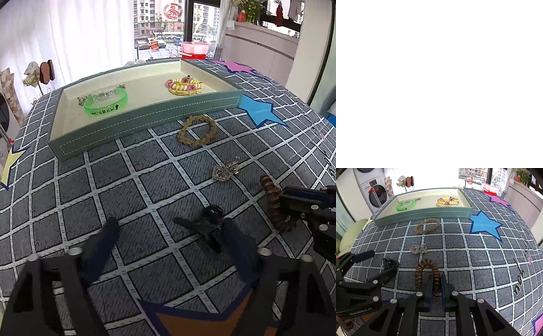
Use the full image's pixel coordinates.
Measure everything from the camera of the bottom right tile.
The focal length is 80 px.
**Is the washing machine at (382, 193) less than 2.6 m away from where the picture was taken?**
yes

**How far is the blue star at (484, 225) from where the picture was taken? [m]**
0.193 m from the camera.

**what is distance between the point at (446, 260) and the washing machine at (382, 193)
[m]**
That's roughly 1.891 m.

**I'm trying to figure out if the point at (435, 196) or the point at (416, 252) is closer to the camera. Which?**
The closer one is the point at (416, 252).

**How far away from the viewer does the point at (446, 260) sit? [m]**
The camera is 0.143 m from the point at (446, 260).

